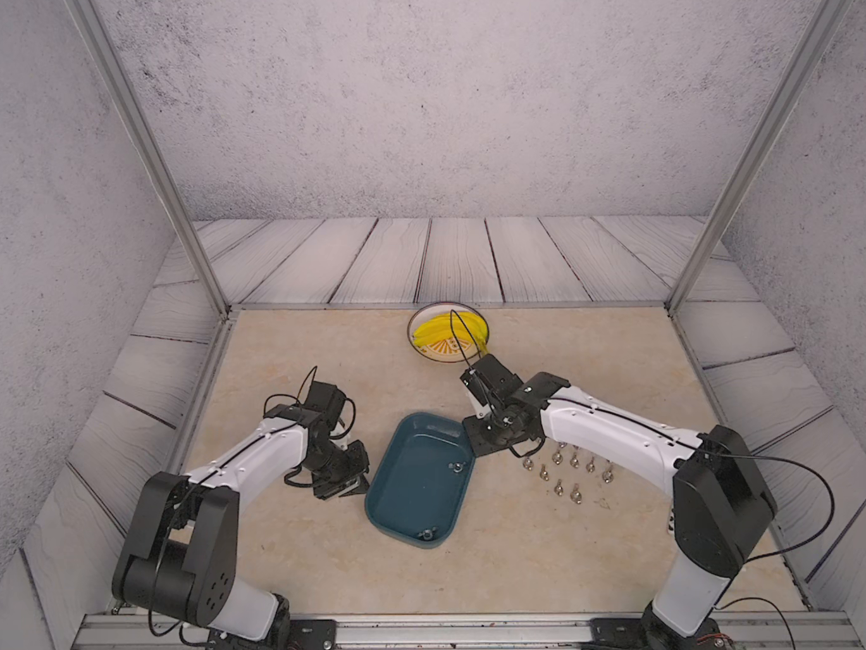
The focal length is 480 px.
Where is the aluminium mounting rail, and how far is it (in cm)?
(368, 645), 76.1 cm
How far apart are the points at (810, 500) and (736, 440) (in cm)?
54.6
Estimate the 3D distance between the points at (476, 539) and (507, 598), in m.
0.105
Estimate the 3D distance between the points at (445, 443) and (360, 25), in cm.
77.4
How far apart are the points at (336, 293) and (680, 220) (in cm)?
84.1
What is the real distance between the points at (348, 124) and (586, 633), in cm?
99.4
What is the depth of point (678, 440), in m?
0.503
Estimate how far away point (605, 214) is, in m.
1.077
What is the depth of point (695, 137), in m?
0.940
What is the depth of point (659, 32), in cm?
80.7
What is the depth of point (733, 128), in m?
0.926
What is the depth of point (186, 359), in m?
1.066
